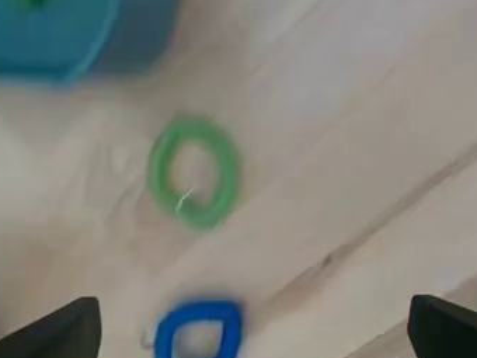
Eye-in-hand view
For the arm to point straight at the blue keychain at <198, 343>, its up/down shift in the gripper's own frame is 0.099 m down.
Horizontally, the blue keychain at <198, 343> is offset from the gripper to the left.
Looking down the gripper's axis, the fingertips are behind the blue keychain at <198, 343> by 0.134 m.
